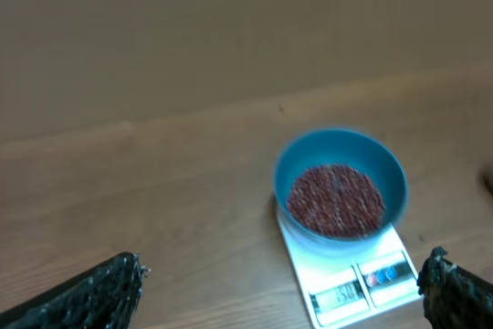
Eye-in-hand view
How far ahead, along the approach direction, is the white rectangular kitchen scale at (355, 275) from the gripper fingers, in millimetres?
214
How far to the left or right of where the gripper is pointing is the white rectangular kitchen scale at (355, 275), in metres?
right: 0.093
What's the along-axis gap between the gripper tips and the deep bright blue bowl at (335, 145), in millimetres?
338
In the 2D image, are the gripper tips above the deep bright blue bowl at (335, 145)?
no
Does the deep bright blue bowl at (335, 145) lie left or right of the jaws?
right
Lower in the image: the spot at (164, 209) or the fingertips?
the fingertips
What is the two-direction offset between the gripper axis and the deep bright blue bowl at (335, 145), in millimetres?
right: 74, then down: 95
